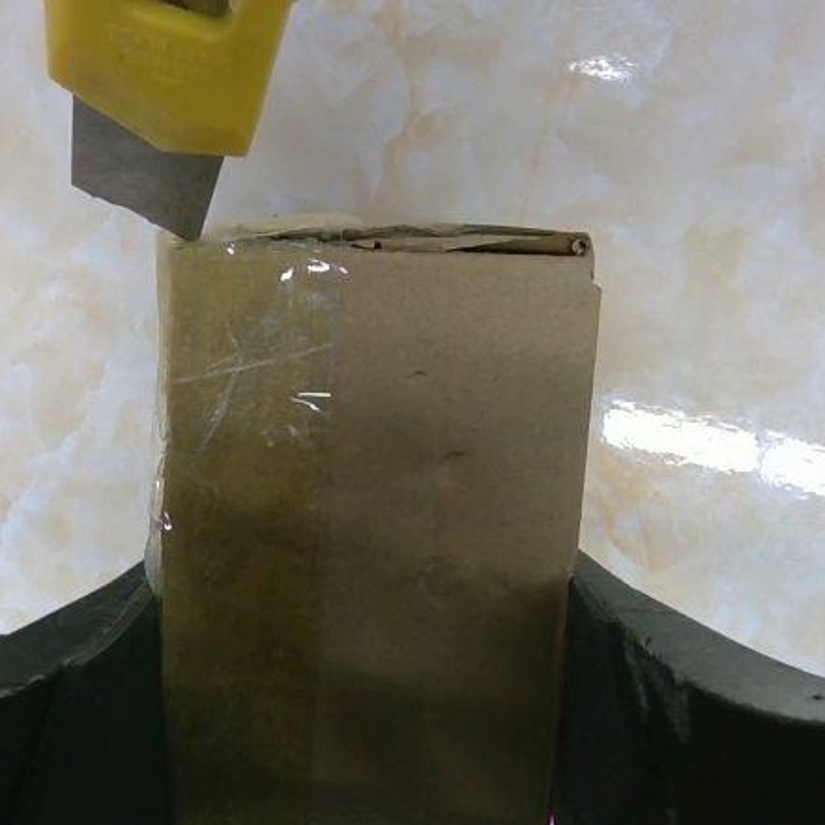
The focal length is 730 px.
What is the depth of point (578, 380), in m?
0.10
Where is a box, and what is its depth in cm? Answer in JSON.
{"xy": [378, 388], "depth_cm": 10.2}
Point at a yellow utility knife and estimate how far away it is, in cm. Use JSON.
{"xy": [167, 75], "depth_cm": 7.1}
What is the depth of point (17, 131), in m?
0.22
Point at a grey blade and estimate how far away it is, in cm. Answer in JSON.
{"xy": [120, 169], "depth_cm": 8.9}
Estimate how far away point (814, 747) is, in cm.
4.9
